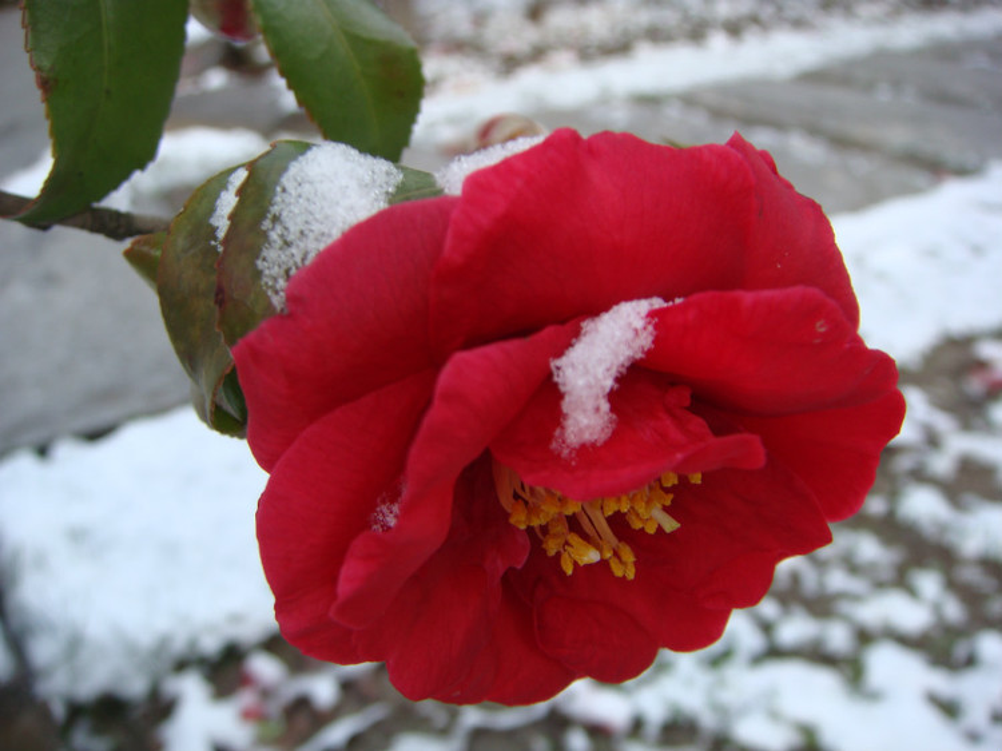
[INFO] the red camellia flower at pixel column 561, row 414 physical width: 88mm.
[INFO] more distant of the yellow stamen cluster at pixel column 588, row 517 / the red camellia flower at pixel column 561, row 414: The yellow stamen cluster.
